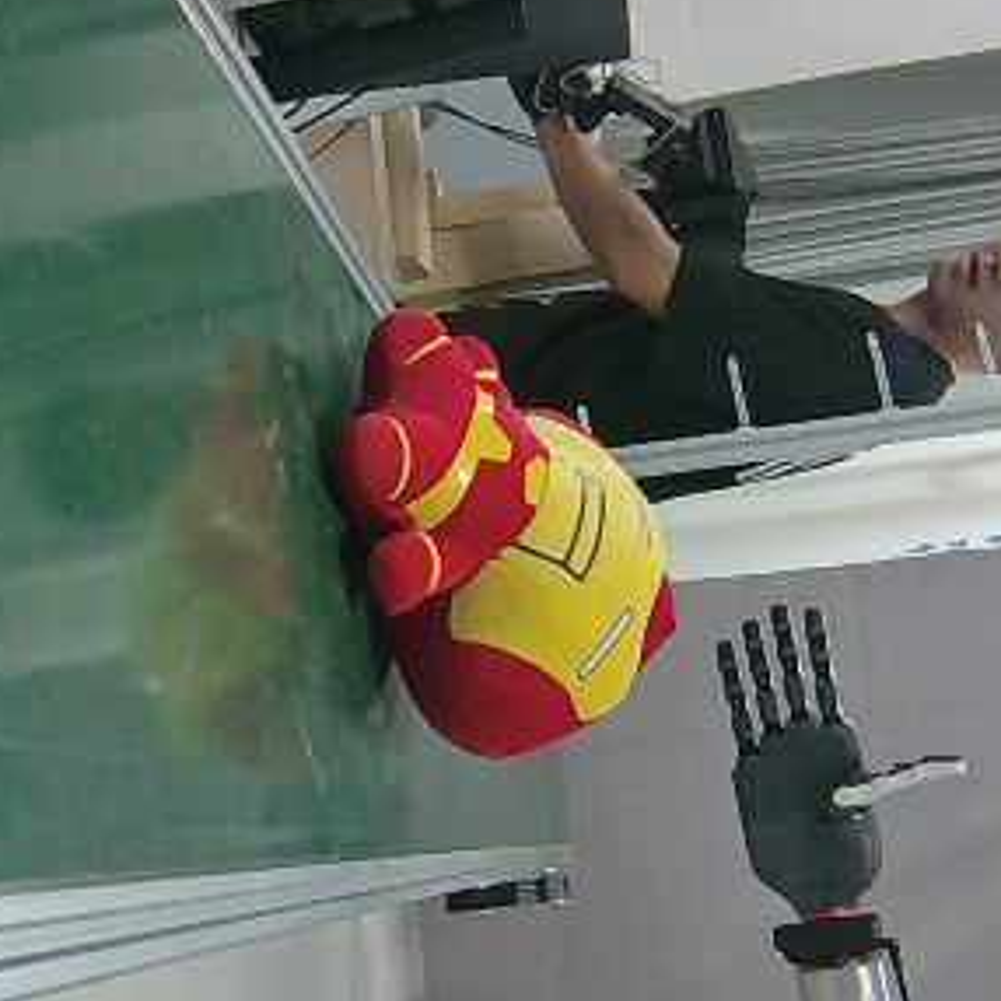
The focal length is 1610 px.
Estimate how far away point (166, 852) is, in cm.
36.6
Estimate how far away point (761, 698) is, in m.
1.435
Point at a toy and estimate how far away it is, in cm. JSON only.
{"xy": [516, 561], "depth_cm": 63.7}
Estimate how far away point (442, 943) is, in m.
1.809
